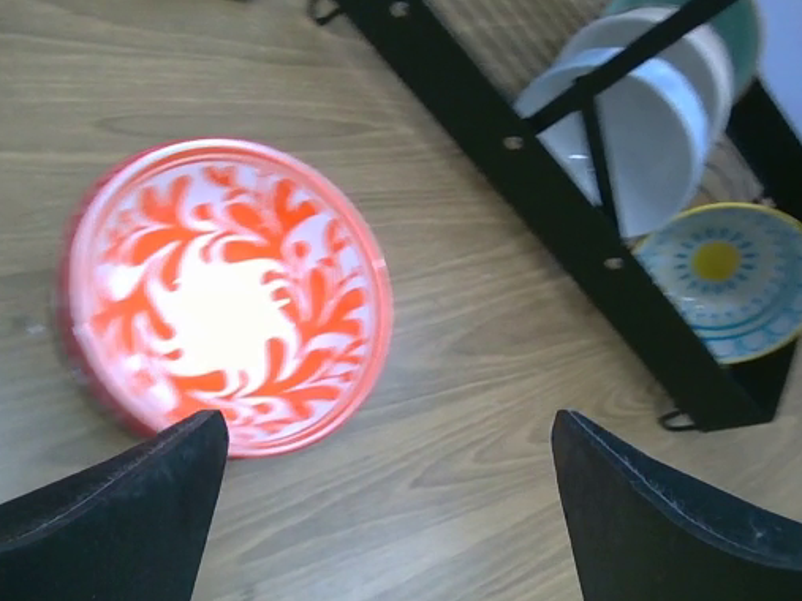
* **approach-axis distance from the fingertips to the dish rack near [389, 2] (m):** 0.277
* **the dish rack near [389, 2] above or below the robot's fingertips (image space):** above
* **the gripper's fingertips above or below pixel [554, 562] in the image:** above
